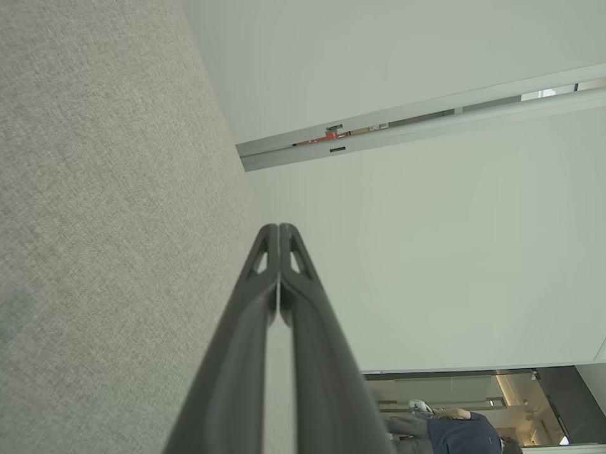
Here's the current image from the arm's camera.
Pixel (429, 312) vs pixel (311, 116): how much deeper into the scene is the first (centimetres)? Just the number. 36.9
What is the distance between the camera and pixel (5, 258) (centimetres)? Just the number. 11.4
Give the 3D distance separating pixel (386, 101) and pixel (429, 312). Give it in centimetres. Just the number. 70.0
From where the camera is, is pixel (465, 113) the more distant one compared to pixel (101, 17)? Yes.
